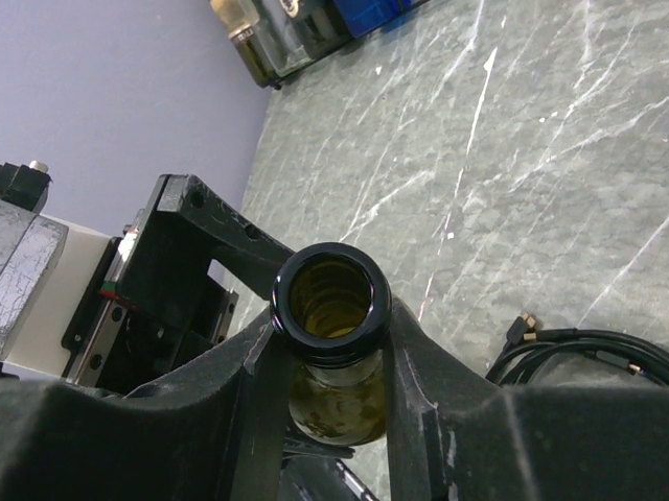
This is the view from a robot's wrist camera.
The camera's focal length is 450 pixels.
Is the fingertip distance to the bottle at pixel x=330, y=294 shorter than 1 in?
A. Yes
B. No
A.
